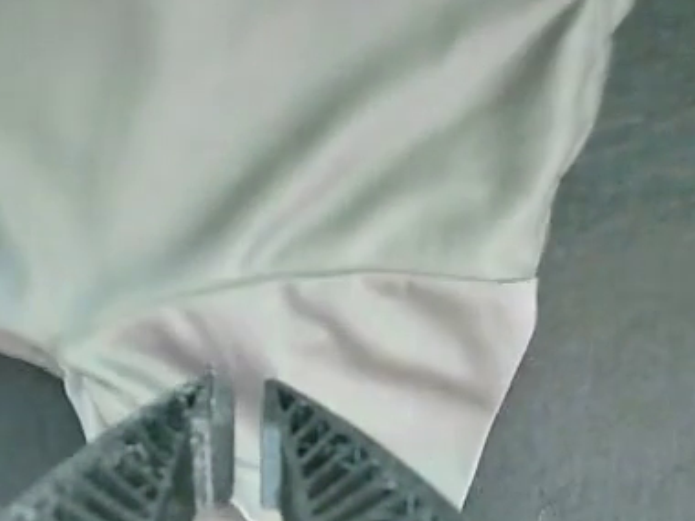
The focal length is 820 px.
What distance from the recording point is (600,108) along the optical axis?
0.245m

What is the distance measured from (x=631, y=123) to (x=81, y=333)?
171 millimetres

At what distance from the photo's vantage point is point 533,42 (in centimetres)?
23.9

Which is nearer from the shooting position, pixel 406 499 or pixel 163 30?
pixel 406 499

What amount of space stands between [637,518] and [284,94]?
170mm

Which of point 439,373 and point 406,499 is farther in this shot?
point 439,373

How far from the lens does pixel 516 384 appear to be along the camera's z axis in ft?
0.835

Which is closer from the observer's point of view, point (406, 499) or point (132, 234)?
point (406, 499)

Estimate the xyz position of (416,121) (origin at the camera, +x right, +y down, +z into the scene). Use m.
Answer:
(0.019, -0.040, 0.240)

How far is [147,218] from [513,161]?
10.8 centimetres

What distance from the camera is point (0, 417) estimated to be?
0.241 meters

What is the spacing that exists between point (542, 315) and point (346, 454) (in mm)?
151

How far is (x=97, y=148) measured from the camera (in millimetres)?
233

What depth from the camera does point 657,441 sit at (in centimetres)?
26.2

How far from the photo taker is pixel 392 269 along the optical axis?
0.244 meters

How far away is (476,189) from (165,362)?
4.07 inches

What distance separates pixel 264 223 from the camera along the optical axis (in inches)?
9.42

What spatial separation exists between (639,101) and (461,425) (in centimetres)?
10.8

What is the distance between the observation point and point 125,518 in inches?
3.82

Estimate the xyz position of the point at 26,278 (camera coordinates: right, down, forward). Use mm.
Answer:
(-93, 5, 234)

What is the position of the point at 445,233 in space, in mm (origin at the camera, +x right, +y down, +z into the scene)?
(29, -8, 246)
